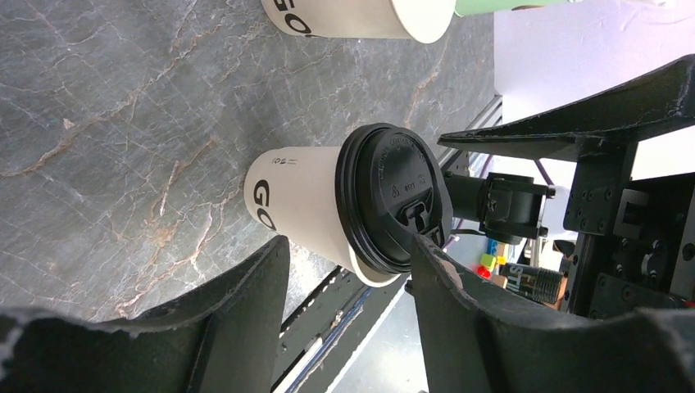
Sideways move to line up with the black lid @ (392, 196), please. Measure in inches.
Maybe 0.9 in to the right.
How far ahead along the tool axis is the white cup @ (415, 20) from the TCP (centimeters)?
12.1 cm.
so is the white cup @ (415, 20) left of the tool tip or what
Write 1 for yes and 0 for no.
0
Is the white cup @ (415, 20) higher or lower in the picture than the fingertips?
In the picture, the white cup @ (415, 20) appears higher than the fingertips.
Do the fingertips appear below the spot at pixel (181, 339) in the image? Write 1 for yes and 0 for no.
0.
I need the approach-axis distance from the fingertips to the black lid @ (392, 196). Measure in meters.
Estimated 0.043 m.
